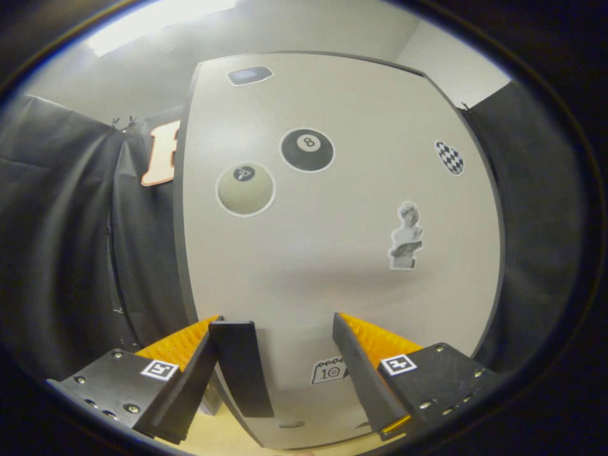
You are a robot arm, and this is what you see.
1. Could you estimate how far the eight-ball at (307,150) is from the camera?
Looks like 0.159 m.
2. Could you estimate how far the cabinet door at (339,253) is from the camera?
Looks like 0.153 m.
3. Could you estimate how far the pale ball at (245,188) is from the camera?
Looks like 0.147 m.
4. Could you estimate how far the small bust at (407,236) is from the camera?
Looks like 0.165 m.
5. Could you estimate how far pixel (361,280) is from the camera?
Looks like 0.154 m.
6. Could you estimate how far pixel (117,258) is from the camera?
Looks like 0.508 m.
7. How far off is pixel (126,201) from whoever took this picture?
It's about 0.552 m away.
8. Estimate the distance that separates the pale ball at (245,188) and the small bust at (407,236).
Just about 0.140 m.
